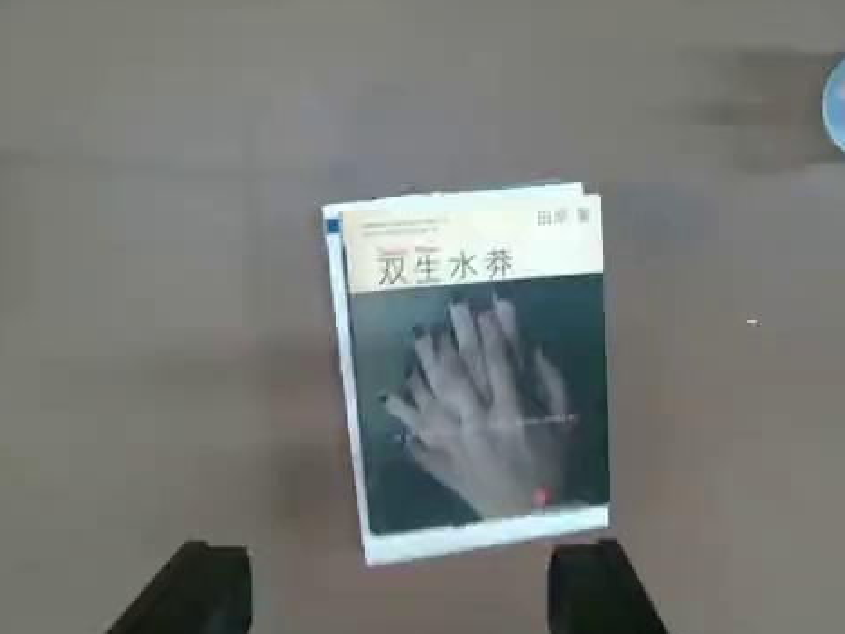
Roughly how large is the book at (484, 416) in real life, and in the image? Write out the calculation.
Actual size ~ 23.4 cm
Edge pixels: (459, 194), (499, 542)
Size in the image = sqrt((499 - 459)**2 + (542 - 194)**2) = 350 px
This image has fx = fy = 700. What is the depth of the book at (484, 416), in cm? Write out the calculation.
Depth = focal length * actual size / size in the image = 700 * 23.4 / 350 = 46.8 cm
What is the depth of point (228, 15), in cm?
45.0
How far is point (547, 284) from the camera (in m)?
0.45
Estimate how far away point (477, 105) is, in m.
0.48
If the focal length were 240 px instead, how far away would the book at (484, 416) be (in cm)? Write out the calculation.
Depth = focal length * actual size / size in the image = 240 * 23.4 / 350 = 16.0 cm
